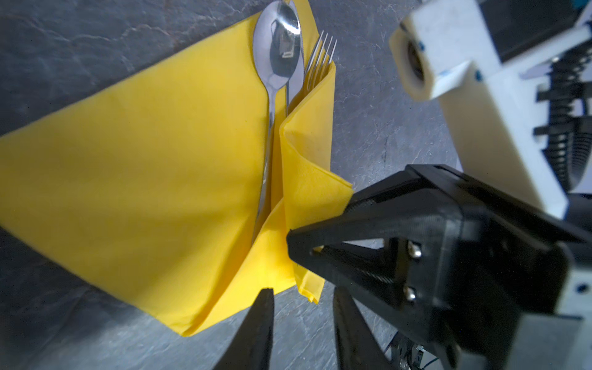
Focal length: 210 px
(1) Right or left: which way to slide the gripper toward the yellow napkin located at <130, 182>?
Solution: Left
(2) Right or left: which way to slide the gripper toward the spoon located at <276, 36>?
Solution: Left
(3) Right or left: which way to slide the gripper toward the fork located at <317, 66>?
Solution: Right
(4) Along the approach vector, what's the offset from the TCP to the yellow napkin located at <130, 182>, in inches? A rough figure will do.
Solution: 1in
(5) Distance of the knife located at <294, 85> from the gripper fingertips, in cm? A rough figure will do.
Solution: 13cm
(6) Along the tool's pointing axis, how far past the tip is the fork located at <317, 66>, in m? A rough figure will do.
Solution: 0.13m
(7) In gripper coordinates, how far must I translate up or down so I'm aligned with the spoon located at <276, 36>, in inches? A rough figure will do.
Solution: Up: 4in
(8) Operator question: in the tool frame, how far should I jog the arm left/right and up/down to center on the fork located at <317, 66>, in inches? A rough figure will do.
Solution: Right: 1in and up: 4in
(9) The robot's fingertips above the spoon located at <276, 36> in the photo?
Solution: No
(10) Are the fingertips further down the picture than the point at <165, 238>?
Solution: Yes
